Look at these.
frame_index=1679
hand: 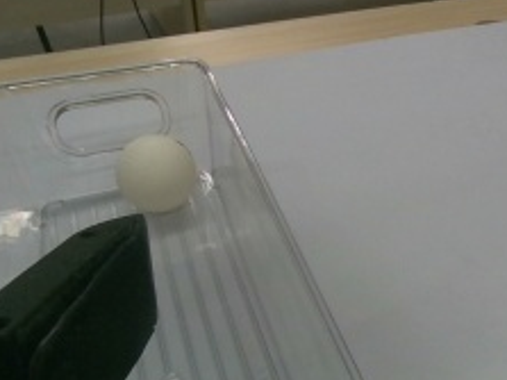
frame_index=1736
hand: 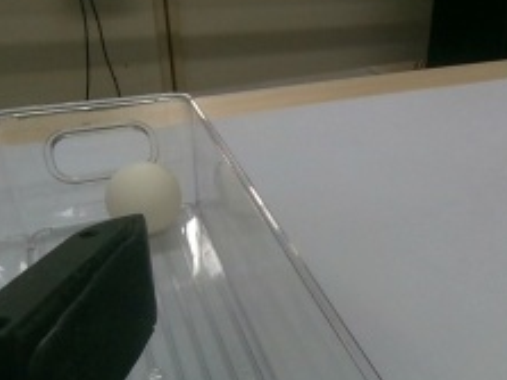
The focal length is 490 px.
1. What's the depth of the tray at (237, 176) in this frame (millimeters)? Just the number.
207
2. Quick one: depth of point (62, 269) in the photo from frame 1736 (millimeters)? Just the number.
68
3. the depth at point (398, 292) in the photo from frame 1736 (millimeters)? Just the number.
244
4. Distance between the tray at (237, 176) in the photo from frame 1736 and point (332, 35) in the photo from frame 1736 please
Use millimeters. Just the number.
1528
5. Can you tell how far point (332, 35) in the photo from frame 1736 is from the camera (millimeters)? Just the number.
1622
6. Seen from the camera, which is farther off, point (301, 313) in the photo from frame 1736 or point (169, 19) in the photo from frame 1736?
point (169, 19) in the photo from frame 1736
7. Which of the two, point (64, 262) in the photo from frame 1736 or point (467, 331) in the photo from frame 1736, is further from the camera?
point (467, 331) in the photo from frame 1736
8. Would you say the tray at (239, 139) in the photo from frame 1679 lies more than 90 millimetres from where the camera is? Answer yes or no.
Yes
